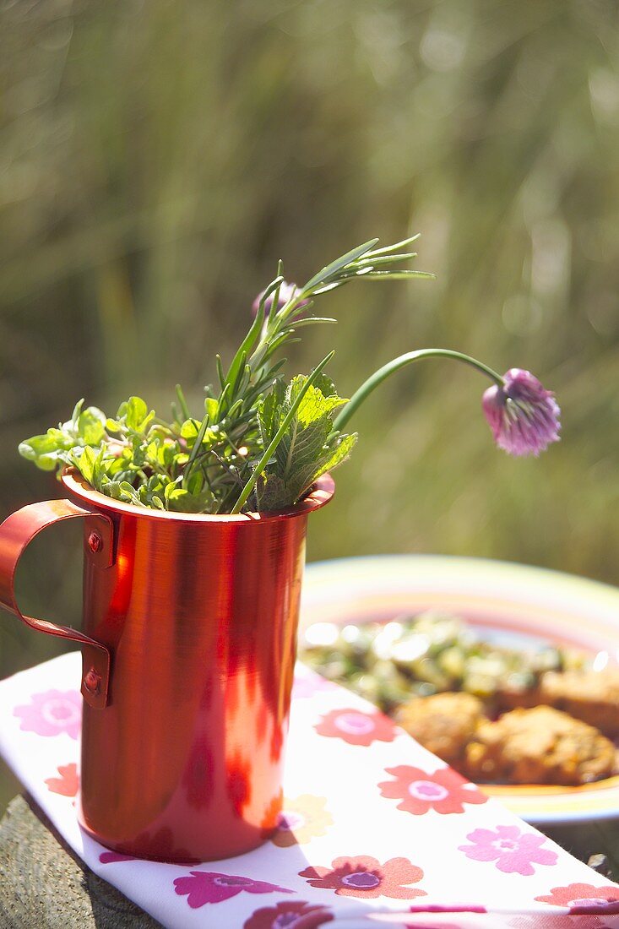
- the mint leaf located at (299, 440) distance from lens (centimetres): 49.8
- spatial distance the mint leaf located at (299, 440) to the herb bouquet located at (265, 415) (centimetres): 1.5
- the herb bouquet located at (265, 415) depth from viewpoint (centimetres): 50.2
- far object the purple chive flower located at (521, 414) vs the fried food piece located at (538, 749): fried food piece
